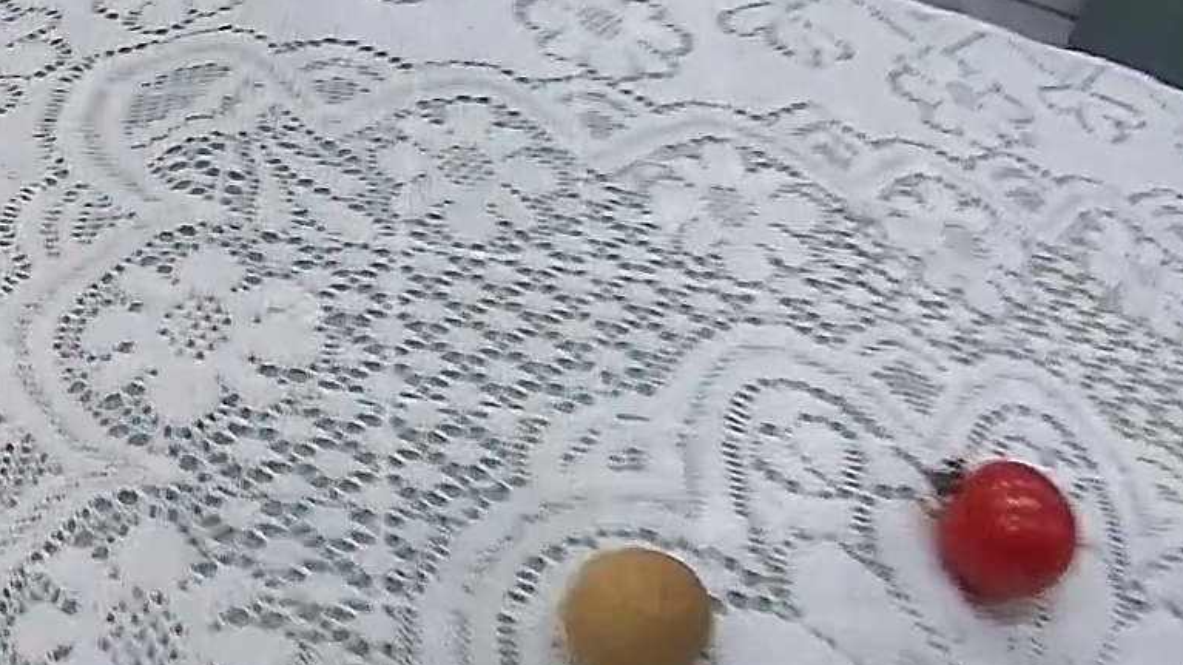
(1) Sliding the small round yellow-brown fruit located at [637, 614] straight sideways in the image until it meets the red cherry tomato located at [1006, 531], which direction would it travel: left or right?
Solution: Right
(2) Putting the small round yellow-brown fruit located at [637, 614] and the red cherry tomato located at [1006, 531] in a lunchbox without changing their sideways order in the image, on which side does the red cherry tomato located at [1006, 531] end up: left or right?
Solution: Right
